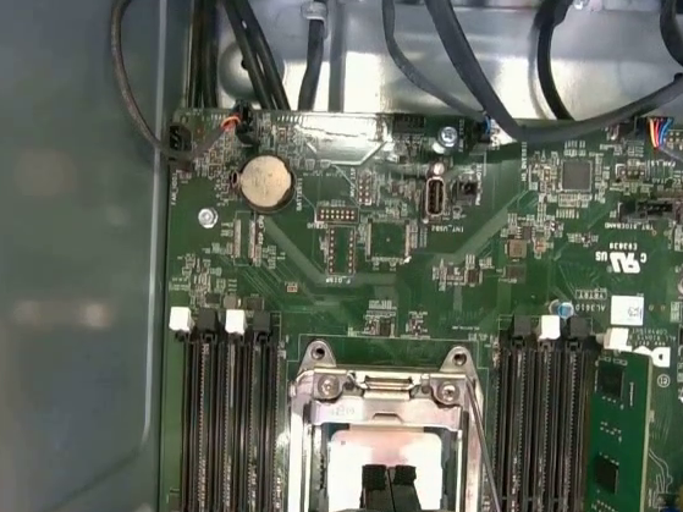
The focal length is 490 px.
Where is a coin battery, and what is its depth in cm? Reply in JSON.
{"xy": [268, 183], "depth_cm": 18.7}
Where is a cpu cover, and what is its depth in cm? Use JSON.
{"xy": [340, 416], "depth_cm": 18.6}
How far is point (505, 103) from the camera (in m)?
0.204
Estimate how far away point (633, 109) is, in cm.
18.1
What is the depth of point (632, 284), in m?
0.191
